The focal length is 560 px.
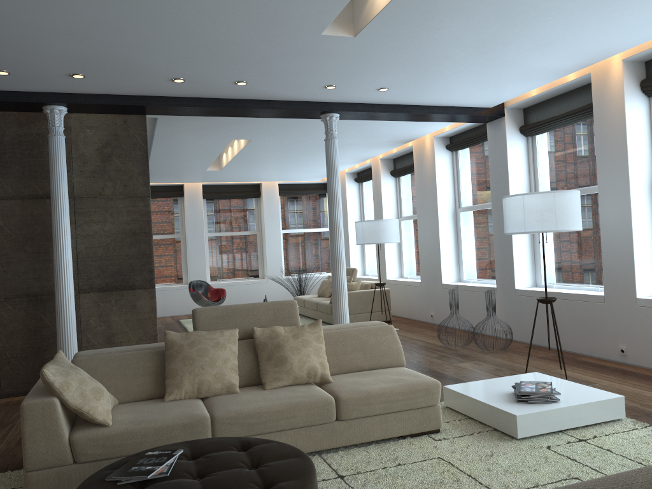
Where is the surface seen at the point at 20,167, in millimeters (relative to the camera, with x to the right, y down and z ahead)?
(-3131, -787, 5790)

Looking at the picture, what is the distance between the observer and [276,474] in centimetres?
243

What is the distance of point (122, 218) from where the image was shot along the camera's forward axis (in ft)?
20.0

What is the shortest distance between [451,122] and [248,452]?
6243 millimetres

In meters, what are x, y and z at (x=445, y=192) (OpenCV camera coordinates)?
(1.90, -0.82, 8.98)

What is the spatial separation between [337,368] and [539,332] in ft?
12.0

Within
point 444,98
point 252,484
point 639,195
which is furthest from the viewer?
point 444,98

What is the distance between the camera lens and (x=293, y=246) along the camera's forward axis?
14093 millimetres

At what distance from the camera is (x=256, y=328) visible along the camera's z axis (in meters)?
4.08

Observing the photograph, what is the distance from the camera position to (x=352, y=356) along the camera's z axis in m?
4.23

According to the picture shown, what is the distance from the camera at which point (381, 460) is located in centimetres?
343

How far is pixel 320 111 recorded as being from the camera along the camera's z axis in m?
6.46

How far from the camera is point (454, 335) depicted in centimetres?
735

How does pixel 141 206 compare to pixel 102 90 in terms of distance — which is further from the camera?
pixel 141 206

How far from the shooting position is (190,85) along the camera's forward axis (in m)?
5.52

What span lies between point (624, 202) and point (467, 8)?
275 centimetres

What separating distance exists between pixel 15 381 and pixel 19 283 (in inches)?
38.8

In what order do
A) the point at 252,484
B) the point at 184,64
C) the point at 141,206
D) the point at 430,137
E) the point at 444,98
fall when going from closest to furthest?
the point at 252,484 → the point at 184,64 → the point at 141,206 → the point at 444,98 → the point at 430,137

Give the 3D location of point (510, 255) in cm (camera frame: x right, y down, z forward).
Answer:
(238, 14, 728)

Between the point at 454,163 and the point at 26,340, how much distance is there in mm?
6454

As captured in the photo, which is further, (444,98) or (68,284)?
(444,98)

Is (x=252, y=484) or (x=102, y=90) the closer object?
(x=252, y=484)

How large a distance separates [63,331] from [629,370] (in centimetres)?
551
